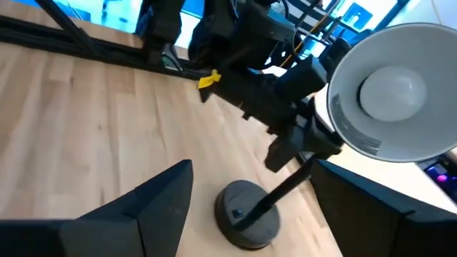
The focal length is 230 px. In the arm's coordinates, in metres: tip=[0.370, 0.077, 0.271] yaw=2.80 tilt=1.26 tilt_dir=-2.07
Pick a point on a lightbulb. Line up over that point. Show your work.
Lightbulb: pixel (393, 90)
Where the gripper would land: below the image
Error right in the image ≈ 0.161 m
Error up in the image ≈ 0.140 m
Image right, in the arm's axes = (cos(yaw), sin(yaw)) = (cos(2.80), sin(2.80)) = (-0.942, 0.335)
Image up, in the arm's axes = (-sin(yaw), cos(yaw)) = (-0.335, -0.942)
Move = error right × image right + error up × image up = 0.161 × (-0.942, 0.335) + 0.140 × (-0.335, -0.942) = (-0.199, -0.078) m
Target = tip + move = (0.370, 0.077) + (-0.199, -0.078) = (0.171, -0.001) m
Length of the move = √((-0.199)² + (-0.078)²) = 0.214 m
Lined up before moving (within 0.02 m)? 0.214 ≥ 0.02, so no
